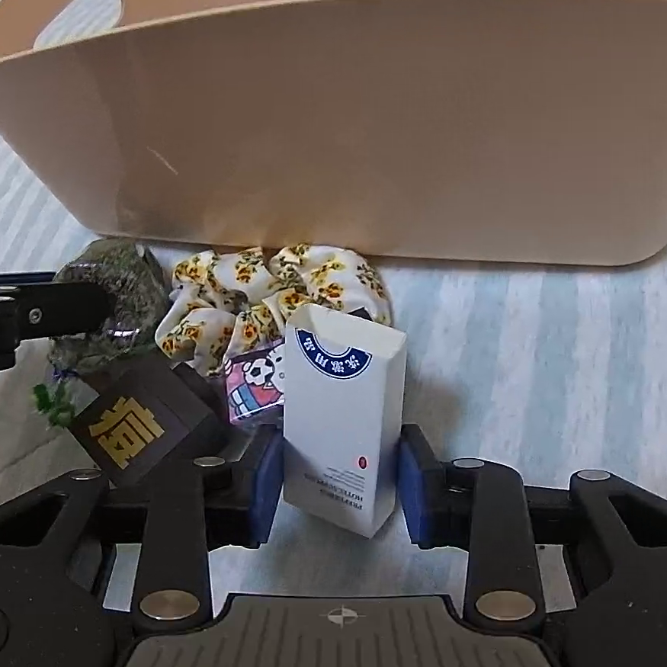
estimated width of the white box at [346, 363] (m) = 0.027
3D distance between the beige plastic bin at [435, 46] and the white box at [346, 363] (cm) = 7.4
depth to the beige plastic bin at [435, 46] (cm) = 11.9
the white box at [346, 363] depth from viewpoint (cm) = 11.8
